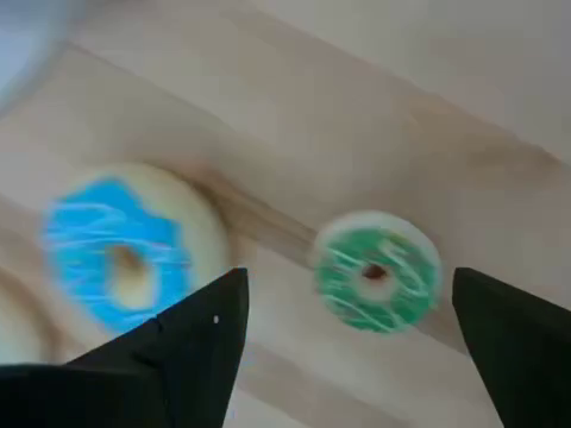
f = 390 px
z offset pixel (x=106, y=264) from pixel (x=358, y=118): 2.9 cm
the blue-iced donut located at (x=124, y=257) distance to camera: 16.2 cm
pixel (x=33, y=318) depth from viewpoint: 23.7 cm
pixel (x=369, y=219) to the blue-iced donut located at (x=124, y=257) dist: 10.0 cm
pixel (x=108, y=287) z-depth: 17.0 cm
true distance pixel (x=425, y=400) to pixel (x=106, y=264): 15.1 cm
